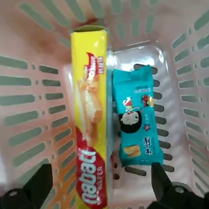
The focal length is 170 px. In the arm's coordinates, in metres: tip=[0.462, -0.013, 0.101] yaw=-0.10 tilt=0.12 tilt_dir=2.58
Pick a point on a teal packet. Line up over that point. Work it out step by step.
Teal packet: pixel (138, 117)
Where the gripper would land: (103, 163)
Offset right in the picture: about 0.035 m
Offset up in the picture: about 0.035 m
Picture right, in the arm's axes = (cos(yaw), sin(yaw)) = (cos(-0.10), sin(-0.10)) = (0.995, -0.100)
Picture up, in the arm's axes = (-sin(yaw), cos(yaw)) = (0.100, 0.995)
Move = offset right * picture right + offset up * picture up = 0.035 * (0.995, -0.100) + 0.035 * (0.100, 0.995) = (0.038, 0.031) m
New position = tip + move = (0.462, -0.013) + (0.038, 0.031) = (0.500, 0.018) m
Distance to move = sqrt(0.038^2 + 0.031^2) = 0.049 m
Lined up already (within 0.02 m)? 0.049 >= 0.02, so no
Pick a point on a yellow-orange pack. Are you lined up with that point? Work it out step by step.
Yellow-orange pack: pixel (90, 117)
Where the gripper would land: (103, 163)
Offset right in the picture: about -0.010 m
Offset up in the picture: about 0.043 m
Picture right, in the arm's axes = (cos(yaw), sin(yaw)) = (cos(-0.10), sin(-0.10)) = (0.995, -0.100)
Picture up, in the arm's axes = (-sin(yaw), cos(yaw)) = (0.100, 0.995)
Move = offset right * picture right + offset up * picture up = -0.010 * (0.995, -0.100) + 0.043 * (0.100, 0.995) = (-0.006, 0.044) m
New position = tip + move = (0.462, -0.013) + (-0.006, 0.044) = (0.456, 0.031) m
Distance to move = sqrt((-0.006)^2 + 0.044^2) = 0.044 m
Lined up (within 0.02 m)? 0.044 >= 0.02, so no
